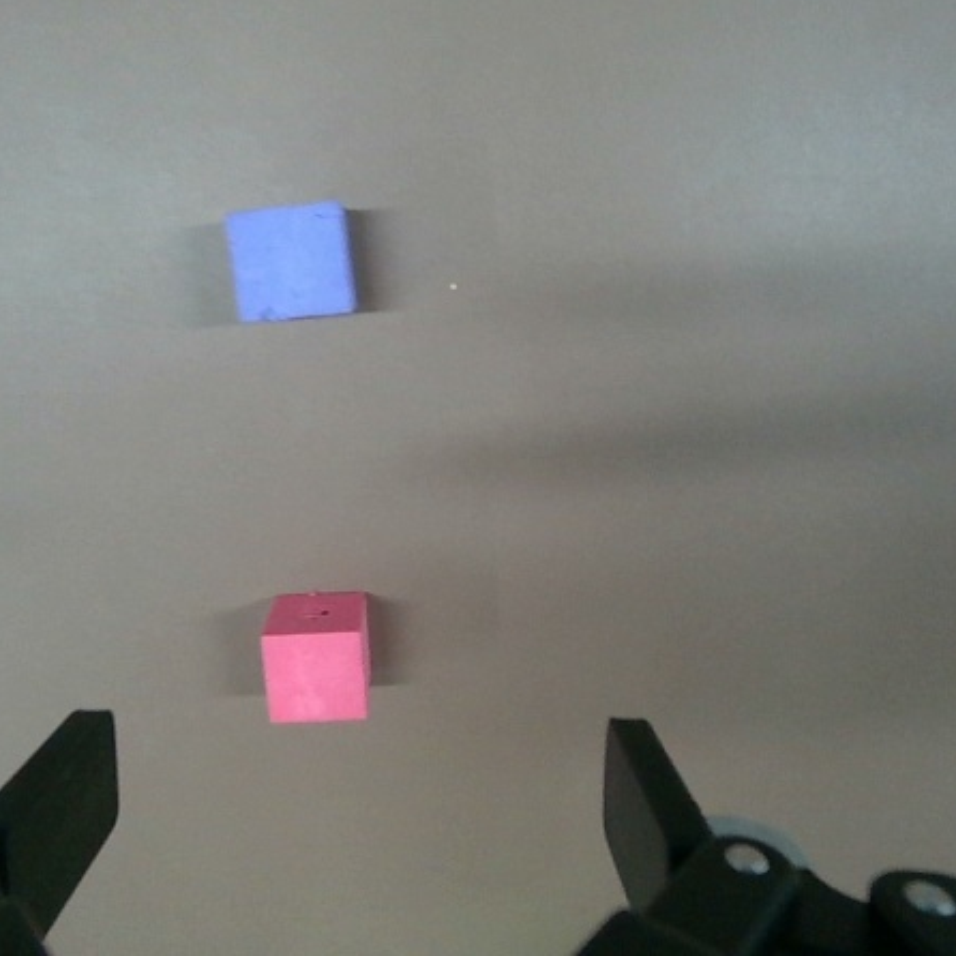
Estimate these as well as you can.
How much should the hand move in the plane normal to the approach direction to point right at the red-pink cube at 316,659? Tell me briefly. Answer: Shift 1.9 in to the left and 3.7 in down.
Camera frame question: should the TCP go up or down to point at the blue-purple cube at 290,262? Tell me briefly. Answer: Nudge it up.
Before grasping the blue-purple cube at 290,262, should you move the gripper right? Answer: No.
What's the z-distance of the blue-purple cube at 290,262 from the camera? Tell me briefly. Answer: About 17.5 in from the camera.
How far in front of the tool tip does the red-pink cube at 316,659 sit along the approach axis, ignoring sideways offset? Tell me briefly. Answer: About 13.0 in.
